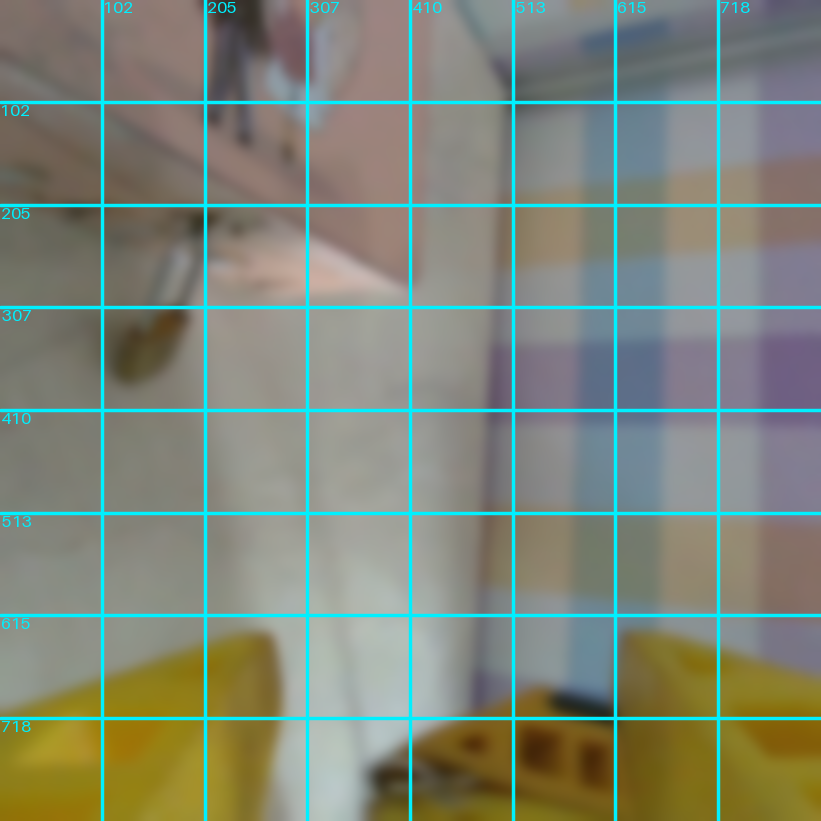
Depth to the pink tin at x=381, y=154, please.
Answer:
Approximately 30.9 cm
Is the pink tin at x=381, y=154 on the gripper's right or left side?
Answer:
Left
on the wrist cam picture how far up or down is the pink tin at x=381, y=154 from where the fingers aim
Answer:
Up: 4.4 cm
